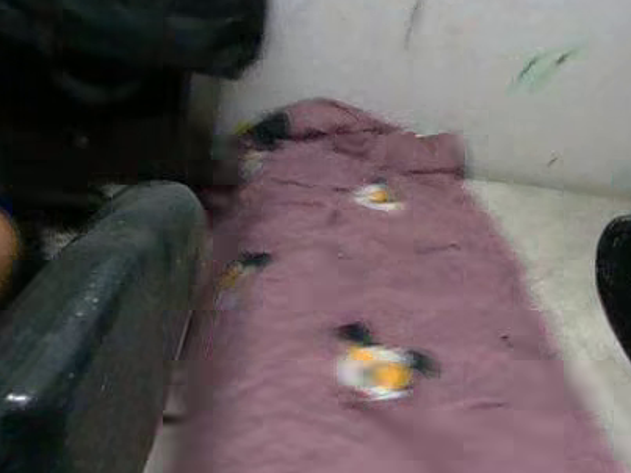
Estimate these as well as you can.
Which is nearer to the camera, would you say: the spot at [129, 202] or the spot at [364, 207]? -> The spot at [129, 202] is nearer.
Which of these is closer to the viewer: the spot at [562, 304] or the spot at [616, 232]? -> It's the spot at [616, 232].
Please tell me the depth of the spot at [570, 288] as seen from the camera. Round it. -> 0.99 m.
How far does the spot at [21, 133] lie from the point of view of this shot? Round it. -> 0.96 m.
